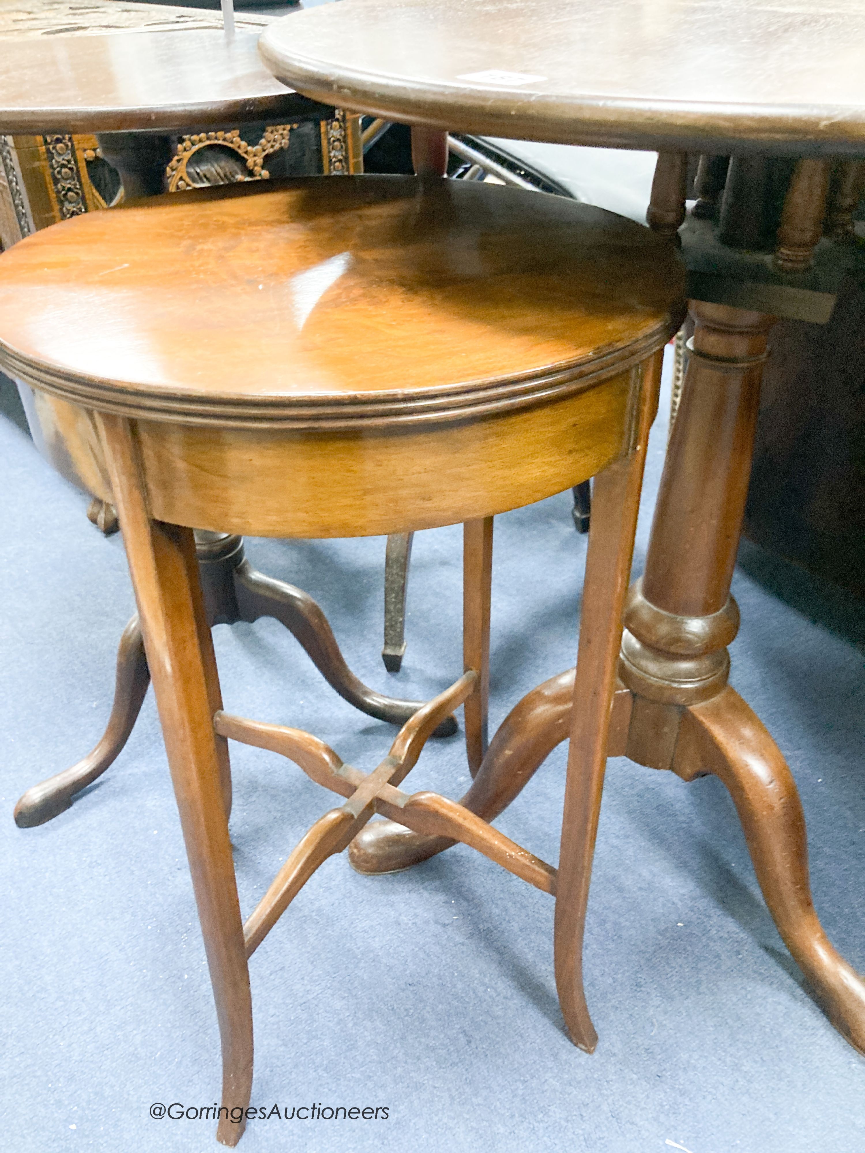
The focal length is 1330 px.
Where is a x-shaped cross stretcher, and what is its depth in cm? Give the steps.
Location: (370, 804)
Opposite edges: (216, 730), (555, 871)
Size in the image = √((555 − 216)² + (871 − 730)²) = 367 px
Actual size ≈ 35.9 cm
Depth = focal length × actual size ÷ size in the image = 1330 × 35.9 ÷ 367 = 130.1 cm
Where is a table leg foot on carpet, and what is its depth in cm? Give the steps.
Location: (105, 749)
Opposite edges: (31, 827), (140, 629)
Size in the image = √((140 − 31)² + (827 − 629)²) = 226 px
Actual size ≈ 26.8 cm
Depth = focal length × actual size ÷ size in the image = 1330 × 26.8 ÷ 226 = 157.7 cm
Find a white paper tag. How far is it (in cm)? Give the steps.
Location: (501, 77)
Opposite edges: (457, 77), (546, 79)
Size in the image = √((546 − 457)² + (79 − 77)²) = 89 px
Actual size ≈ 6.0 cm
Depth = focal length × actual size ÷ size in the image = 1330 × 6.0 ÷ 89 = 89.7 cm
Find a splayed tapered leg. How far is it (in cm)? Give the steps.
Location: (191, 745)
Opposite edges: (127, 422), (237, 1137)
Size in the image = √((237 − 127)² + (1137 − 422)²) = 723 px
Actual size ≈ 58.6 cm
Depth = focal length × actual size ÷ size in the image = 1330 × 58.6 ÷ 723 = 107.8 cm
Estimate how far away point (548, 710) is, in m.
1.39
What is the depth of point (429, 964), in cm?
139.6
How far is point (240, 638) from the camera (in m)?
1.92
